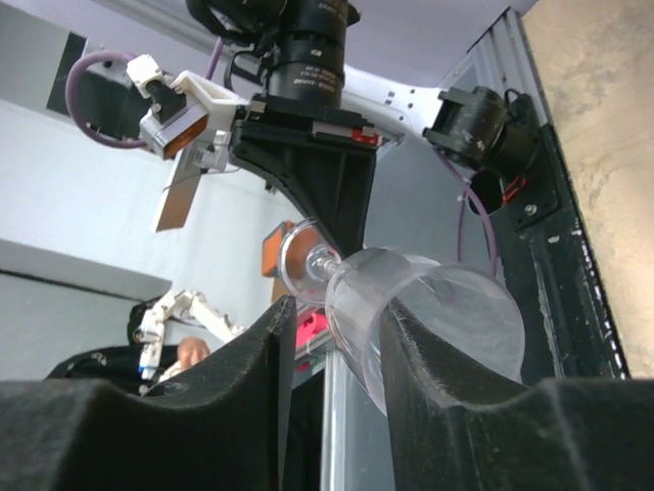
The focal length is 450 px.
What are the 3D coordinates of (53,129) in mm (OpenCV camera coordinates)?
(-1637, -694, 2705)

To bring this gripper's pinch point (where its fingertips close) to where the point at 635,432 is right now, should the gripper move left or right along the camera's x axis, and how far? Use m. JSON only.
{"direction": "right", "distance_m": 0.018}

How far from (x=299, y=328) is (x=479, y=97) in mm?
719

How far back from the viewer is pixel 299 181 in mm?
311

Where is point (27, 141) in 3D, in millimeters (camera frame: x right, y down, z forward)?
(-1725, -595, 2599)

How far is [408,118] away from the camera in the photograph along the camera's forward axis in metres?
0.536

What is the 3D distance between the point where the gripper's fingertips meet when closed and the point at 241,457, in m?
0.085

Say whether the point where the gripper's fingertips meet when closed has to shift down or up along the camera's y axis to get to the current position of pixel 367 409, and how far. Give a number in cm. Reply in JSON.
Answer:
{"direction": "down", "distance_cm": 26.0}

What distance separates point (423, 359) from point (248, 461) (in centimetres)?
3.8

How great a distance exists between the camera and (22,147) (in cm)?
257.4

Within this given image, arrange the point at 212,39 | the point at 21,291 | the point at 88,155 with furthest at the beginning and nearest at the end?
the point at 88,155
the point at 21,291
the point at 212,39

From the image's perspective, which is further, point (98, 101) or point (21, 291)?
point (21, 291)

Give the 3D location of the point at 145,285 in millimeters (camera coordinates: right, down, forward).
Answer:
(-1072, 241, 2655)

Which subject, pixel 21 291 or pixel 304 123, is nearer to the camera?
pixel 304 123

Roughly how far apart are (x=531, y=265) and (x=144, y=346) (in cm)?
91.6

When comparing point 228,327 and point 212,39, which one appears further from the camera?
point 228,327

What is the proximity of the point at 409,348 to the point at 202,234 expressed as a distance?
9.487 ft

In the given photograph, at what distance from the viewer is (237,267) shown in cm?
288.6

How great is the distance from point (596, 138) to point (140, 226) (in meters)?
2.611

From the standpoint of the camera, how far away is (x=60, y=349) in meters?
2.432

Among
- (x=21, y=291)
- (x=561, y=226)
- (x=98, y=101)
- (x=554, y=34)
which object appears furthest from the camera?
(x=21, y=291)

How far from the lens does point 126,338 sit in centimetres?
261.7

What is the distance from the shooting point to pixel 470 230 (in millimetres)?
639

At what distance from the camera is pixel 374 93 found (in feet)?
1.822

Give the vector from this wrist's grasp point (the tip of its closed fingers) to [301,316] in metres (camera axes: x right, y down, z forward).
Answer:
(-0.063, 0.155, 0.928)

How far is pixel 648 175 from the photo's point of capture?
0.431 meters

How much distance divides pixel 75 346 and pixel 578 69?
8.815 feet
